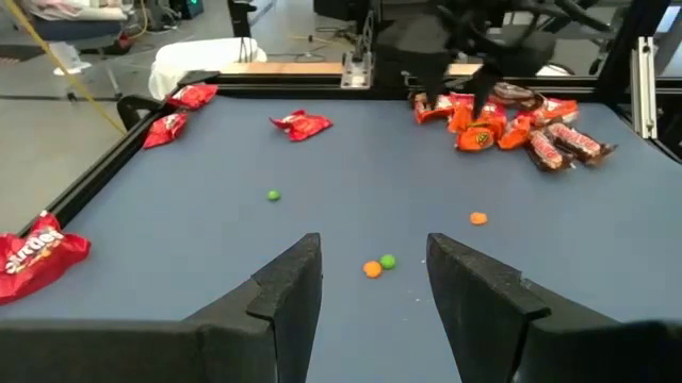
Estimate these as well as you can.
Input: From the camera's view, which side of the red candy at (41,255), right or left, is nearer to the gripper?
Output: Right
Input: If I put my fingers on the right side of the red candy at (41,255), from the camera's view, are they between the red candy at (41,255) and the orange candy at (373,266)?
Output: Yes
